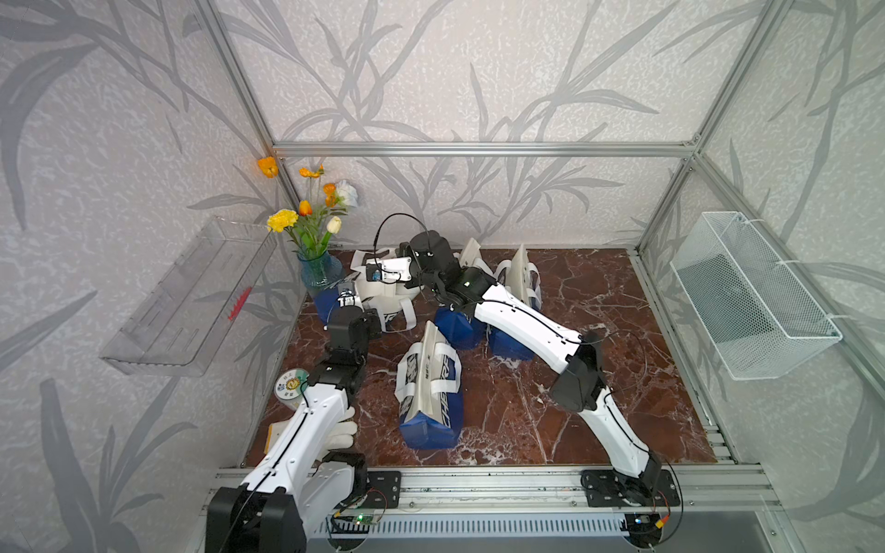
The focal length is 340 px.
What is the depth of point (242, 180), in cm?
86.8
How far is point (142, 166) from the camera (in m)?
0.603
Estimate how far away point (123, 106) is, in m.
0.566
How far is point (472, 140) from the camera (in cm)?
97.0
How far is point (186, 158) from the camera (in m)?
0.696
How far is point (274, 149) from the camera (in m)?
0.946
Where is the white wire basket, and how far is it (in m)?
(773, 332), 0.609 m
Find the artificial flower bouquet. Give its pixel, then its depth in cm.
(310, 228), 93.2 cm
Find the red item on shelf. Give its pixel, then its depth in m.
(238, 304), 0.686 m
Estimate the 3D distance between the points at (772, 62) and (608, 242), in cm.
64.2
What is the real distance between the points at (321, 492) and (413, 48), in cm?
92.0
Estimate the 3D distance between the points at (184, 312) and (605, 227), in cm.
122.3
